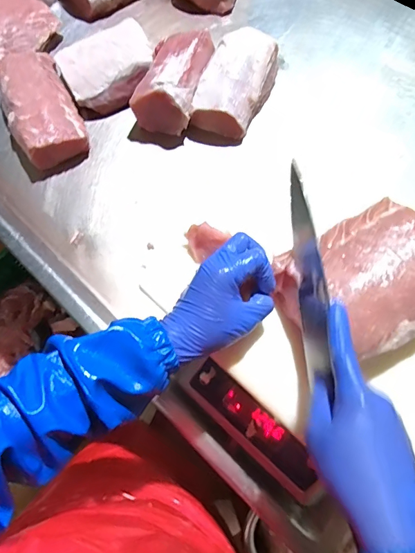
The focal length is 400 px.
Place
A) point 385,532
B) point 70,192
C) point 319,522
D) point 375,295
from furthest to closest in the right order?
point 70,192, point 319,522, point 375,295, point 385,532

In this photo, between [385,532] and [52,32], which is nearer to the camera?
[385,532]

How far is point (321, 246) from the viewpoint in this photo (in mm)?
420

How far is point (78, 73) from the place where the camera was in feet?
2.124

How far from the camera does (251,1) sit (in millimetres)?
764

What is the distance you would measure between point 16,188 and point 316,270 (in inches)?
19.54

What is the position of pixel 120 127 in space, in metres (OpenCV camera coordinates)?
(-0.149, -0.256, 0.684)

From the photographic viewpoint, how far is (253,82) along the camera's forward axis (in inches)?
25.58

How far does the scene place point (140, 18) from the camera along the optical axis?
748 millimetres

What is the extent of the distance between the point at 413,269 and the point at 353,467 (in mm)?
196

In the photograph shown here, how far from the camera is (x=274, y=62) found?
0.680m

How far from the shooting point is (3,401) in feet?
1.099

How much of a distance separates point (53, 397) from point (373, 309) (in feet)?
0.978

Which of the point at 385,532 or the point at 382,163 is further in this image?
the point at 382,163

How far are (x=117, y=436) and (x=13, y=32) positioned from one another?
2.729ft

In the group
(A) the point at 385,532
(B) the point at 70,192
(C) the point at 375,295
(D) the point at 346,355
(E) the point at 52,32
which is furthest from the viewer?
(E) the point at 52,32

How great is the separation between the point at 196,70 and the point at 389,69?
0.354m

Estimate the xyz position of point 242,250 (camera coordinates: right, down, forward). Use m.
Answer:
(0.034, -0.026, 0.392)

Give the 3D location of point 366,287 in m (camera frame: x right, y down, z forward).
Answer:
(0.153, 0.010, 0.389)

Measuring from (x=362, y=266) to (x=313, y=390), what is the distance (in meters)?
0.131

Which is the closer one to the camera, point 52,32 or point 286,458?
point 286,458

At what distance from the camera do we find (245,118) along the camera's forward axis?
64.5cm

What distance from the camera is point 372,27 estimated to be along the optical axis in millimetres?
730
